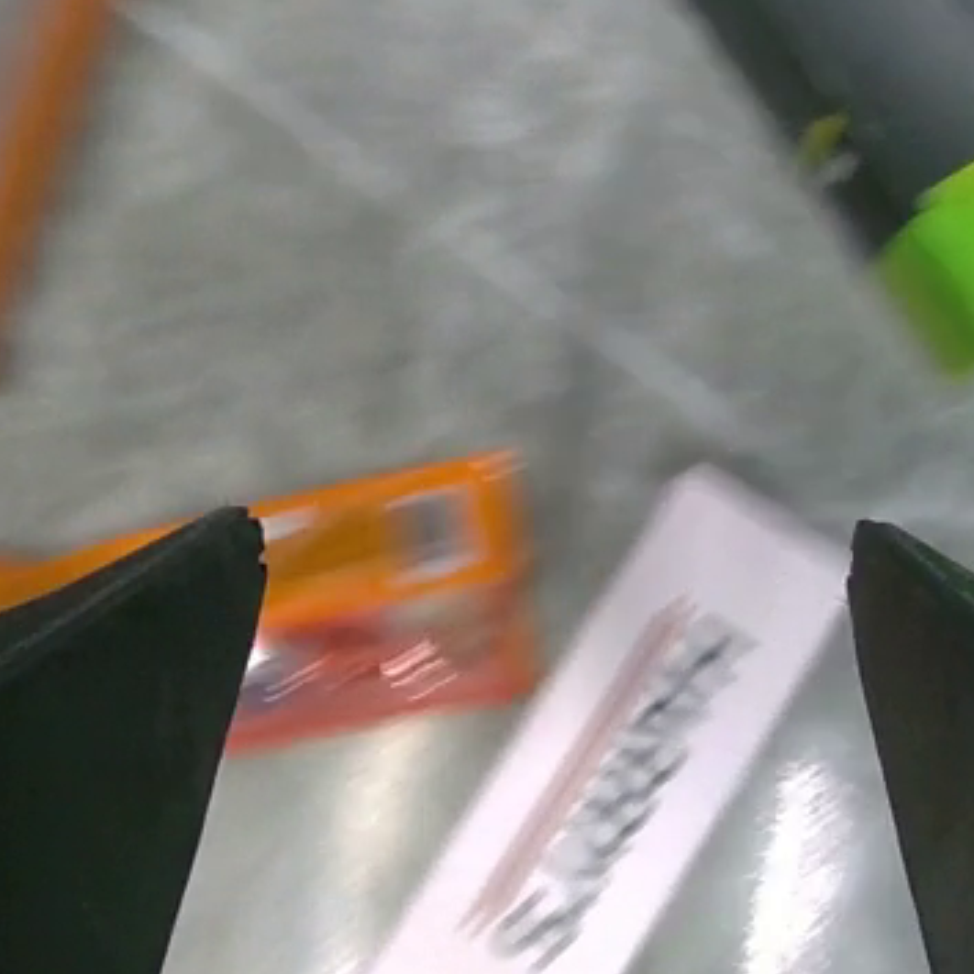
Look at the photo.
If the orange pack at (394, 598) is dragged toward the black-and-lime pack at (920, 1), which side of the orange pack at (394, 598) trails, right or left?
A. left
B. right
A
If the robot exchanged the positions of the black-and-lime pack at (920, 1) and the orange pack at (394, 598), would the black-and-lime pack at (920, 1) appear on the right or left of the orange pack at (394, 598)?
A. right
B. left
B
